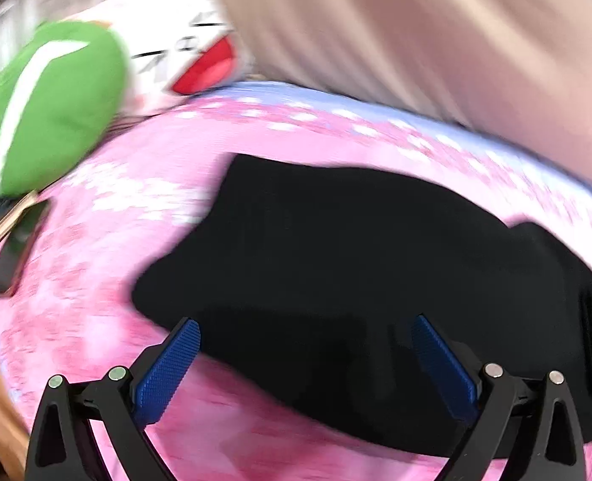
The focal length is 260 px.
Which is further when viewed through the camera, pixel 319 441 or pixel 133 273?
pixel 133 273

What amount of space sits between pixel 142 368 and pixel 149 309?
3.66 inches

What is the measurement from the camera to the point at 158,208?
8.95 inches

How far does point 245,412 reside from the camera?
0.12m

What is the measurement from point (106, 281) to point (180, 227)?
0.267 feet

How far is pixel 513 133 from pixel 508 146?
0.167ft

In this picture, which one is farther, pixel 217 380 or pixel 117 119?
pixel 117 119

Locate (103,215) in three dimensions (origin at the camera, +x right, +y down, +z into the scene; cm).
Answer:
(-20.3, -2.7, 21.8)

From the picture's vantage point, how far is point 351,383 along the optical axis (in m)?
0.12

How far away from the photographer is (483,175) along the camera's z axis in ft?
1.02

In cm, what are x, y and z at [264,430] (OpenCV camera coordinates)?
(-1.7, 9.9, 10.9)

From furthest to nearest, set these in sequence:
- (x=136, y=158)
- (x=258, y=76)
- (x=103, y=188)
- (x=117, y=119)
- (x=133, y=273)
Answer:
(x=258, y=76) → (x=117, y=119) → (x=136, y=158) → (x=103, y=188) → (x=133, y=273)

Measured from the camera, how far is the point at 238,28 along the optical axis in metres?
0.43

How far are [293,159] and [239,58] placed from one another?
0.39 meters

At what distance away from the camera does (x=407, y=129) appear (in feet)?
1.28

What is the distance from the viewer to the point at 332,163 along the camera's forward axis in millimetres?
292

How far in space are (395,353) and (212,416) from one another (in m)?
0.11

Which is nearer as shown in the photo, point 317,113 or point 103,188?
point 103,188

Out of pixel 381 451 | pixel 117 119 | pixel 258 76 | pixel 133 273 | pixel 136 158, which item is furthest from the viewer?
pixel 258 76

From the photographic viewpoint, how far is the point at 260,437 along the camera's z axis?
106 millimetres

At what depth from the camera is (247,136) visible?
0.34 m

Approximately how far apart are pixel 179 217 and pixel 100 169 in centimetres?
19.9

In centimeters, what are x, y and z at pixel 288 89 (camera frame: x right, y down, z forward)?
(-1.8, -32.9, 50.3)
